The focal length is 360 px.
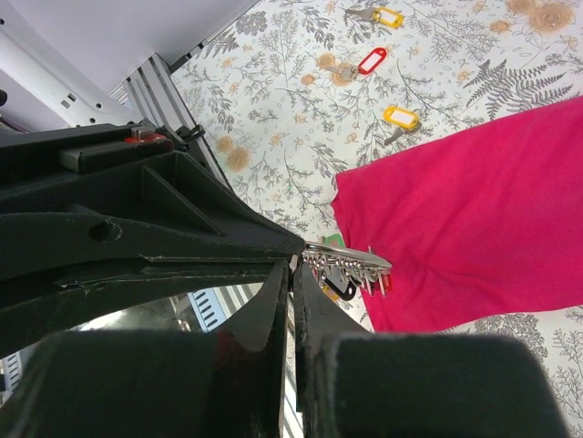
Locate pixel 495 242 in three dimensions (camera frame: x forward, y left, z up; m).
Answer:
(0.377, -0.214, -0.020)

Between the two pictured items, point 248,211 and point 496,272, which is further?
point 496,272

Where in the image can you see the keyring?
[348,263]

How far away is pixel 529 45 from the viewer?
44.0cm

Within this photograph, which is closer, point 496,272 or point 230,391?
point 230,391

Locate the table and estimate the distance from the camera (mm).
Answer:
[446, 87], 462 mm

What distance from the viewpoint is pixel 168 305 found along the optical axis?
1.720 ft

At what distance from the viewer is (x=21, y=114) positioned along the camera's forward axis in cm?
66.7

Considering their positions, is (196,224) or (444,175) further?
(444,175)

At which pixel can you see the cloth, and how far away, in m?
[474, 219], 0.392 m

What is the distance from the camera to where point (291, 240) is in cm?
15.5

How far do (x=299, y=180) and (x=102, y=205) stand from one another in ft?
1.23

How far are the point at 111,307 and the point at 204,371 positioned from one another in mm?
121

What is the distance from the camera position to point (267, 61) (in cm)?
58.3

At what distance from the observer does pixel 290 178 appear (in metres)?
0.51

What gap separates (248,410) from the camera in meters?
0.05

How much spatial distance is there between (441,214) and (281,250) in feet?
1.01

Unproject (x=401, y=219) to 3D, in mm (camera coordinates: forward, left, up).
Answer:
(415, -124, 4)

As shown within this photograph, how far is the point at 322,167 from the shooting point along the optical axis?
1.624 feet
